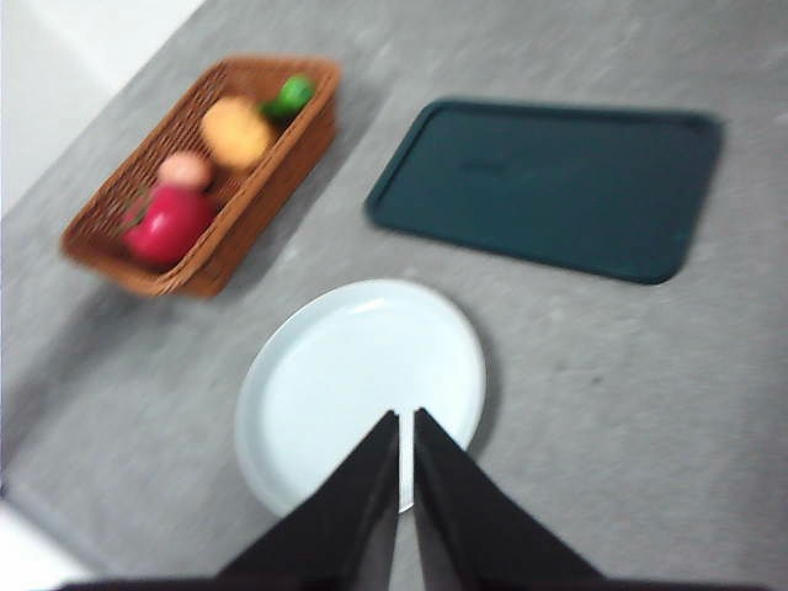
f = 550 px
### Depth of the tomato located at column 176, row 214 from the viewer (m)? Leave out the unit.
0.492

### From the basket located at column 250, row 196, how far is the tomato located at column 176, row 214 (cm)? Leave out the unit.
7.0

